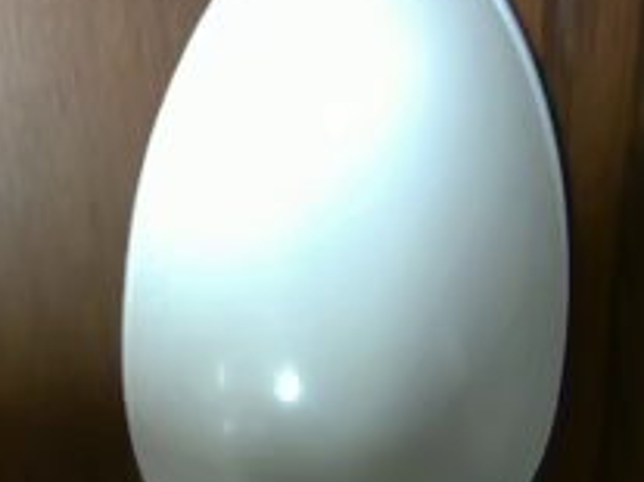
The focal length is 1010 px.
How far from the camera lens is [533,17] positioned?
0.085 meters

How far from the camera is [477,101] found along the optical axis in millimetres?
85

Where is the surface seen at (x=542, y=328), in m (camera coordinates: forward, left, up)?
(0.091, -0.019, -0.008)

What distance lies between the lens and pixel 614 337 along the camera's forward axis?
9.3 centimetres

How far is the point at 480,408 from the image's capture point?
0.093 meters

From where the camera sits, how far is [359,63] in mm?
83

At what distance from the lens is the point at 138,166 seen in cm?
8.4

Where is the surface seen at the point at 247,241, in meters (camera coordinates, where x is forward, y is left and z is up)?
(0.085, 0.006, 0.000)

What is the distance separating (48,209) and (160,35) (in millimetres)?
17

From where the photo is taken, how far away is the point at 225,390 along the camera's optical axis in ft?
0.289

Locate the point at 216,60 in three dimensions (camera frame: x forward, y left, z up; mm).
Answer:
(82, 9, 14)

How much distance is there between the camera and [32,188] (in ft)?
0.272

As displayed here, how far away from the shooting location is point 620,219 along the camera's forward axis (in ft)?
0.297

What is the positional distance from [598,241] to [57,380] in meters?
0.048

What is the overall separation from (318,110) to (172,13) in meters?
0.014
